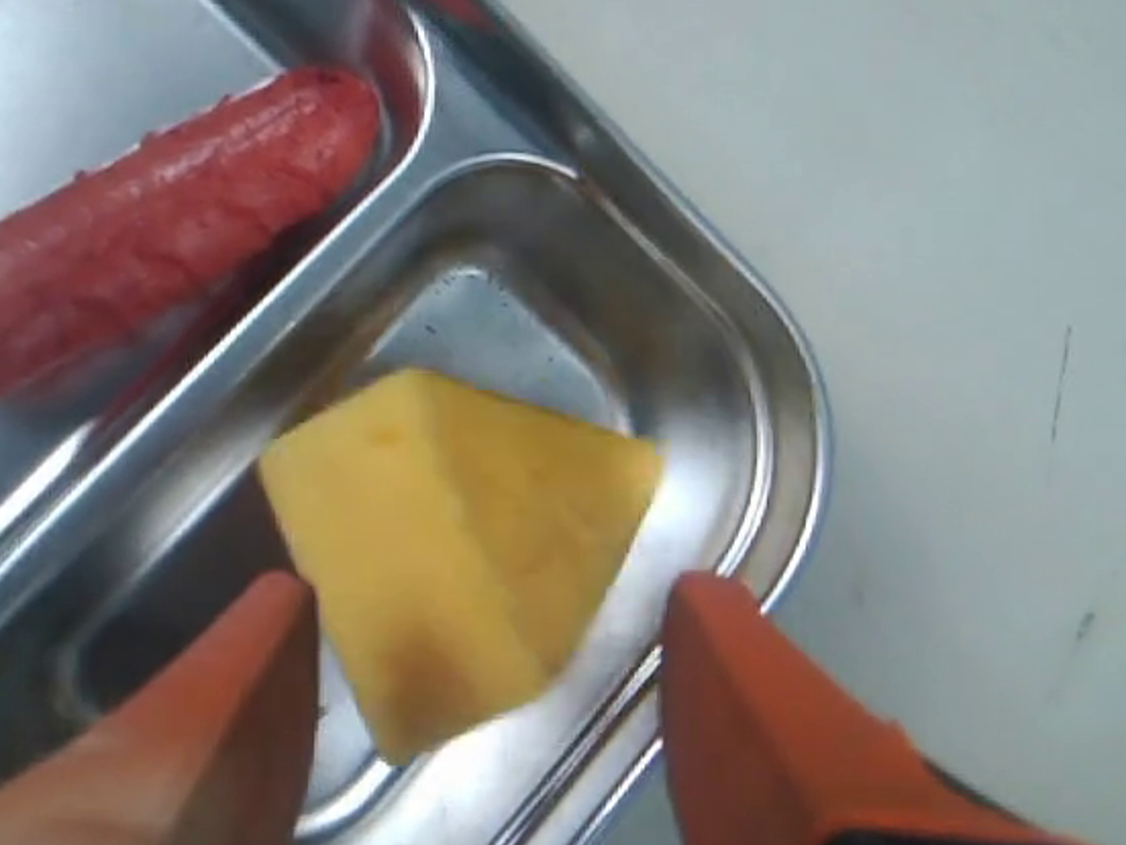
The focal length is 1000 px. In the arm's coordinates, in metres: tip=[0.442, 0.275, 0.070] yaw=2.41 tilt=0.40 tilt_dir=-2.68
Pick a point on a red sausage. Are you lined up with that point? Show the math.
Red sausage: pixel (56, 284)
Spot straight below the gripper: (427, 535)
Gap right in the picture ~ -0.067 m
Gap up in the picture ~ 0.048 m
Picture right, in the arm's axes = (cos(yaw), sin(yaw)) = (cos(2.41), sin(2.41)) = (-0.744, 0.668)
Picture up, in the arm's axes = (-sin(yaw), cos(yaw)) = (-0.668, -0.744)
Move = gap right * picture right + gap up * picture up = -0.067 * (-0.744, 0.668) + 0.048 * (-0.668, -0.744) = (0.018, -0.080) m
Goal = tip + move = (0.442, 0.275) + (0.018, -0.080) = (0.460, 0.195) m
Length of the move = sqrt(0.018**2 + (-0.080)**2) = 0.082 m
Lined up (within 0.02 m)? 0.082 >= 0.02, so no
